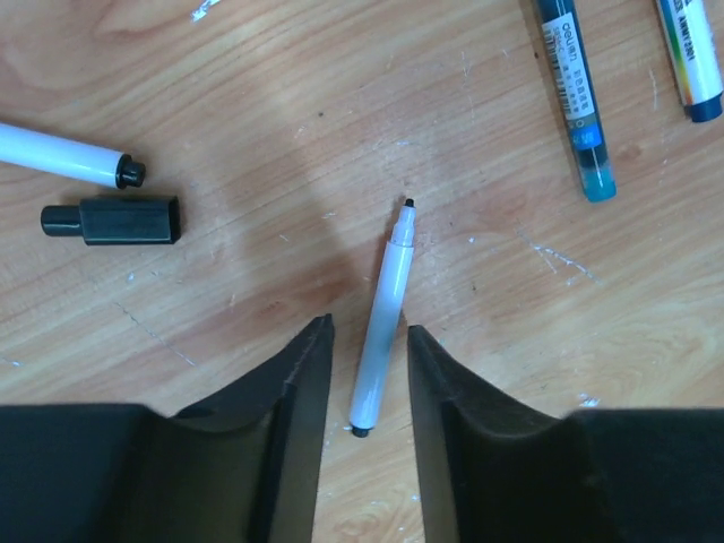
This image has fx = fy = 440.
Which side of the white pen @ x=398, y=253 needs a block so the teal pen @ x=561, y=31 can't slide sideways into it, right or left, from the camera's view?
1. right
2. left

1.

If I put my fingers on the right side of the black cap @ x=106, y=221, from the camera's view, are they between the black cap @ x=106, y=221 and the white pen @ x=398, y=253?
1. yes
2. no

1.

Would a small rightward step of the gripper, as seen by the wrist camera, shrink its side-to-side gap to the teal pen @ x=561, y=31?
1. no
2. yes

2.

